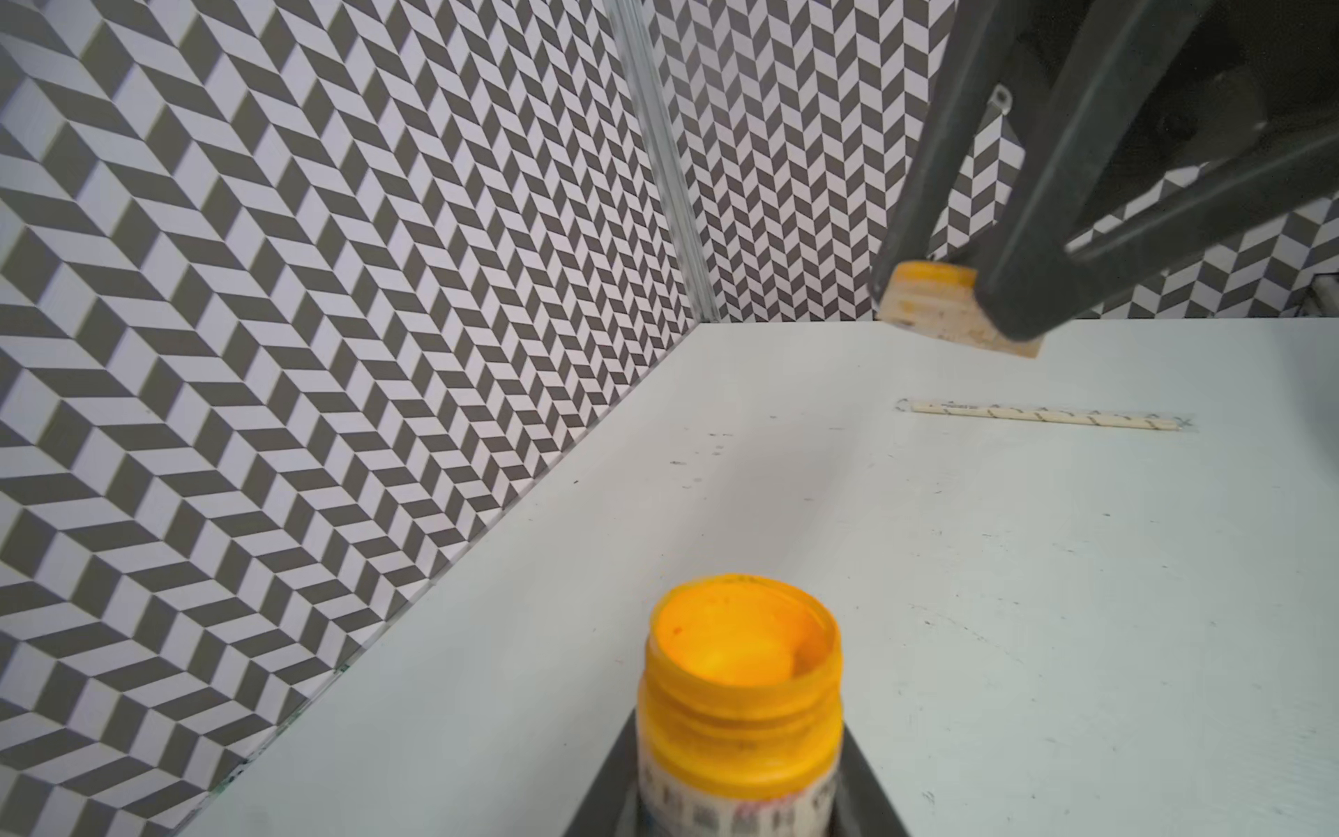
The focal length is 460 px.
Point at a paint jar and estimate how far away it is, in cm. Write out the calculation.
Location: (732, 643)
Edges: (637, 705), (840, 705)
Size in the image = 840 − 637 = 203 px
True size ≈ 3.2 cm
Distance from the camera = focal length × true size ÷ size in the image = 460 × 3.2 ÷ 203 = 7.3 cm
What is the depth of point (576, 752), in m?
0.300
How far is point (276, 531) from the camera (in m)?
0.372
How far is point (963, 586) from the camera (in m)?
0.311
